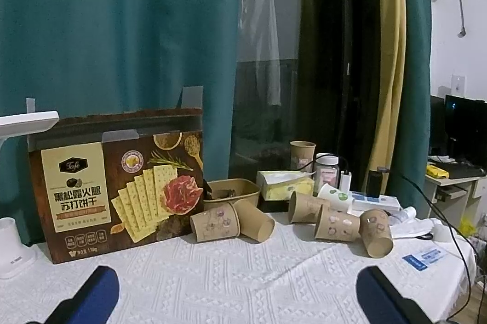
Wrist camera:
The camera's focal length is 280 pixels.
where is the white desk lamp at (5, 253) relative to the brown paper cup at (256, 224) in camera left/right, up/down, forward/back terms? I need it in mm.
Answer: left 477, then down 52, then back 161
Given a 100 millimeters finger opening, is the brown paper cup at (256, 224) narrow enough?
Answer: yes
